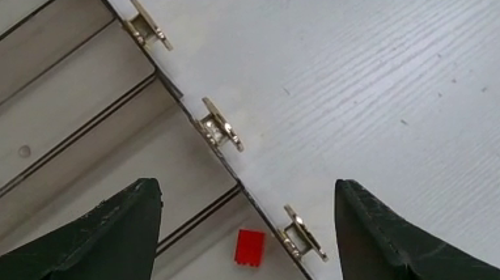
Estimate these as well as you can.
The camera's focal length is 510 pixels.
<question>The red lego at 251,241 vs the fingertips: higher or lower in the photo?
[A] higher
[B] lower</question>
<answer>[B]</answer>
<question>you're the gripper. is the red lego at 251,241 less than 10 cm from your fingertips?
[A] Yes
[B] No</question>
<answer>[B]</answer>
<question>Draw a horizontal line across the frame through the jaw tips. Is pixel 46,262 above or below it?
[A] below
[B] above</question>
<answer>[A]</answer>
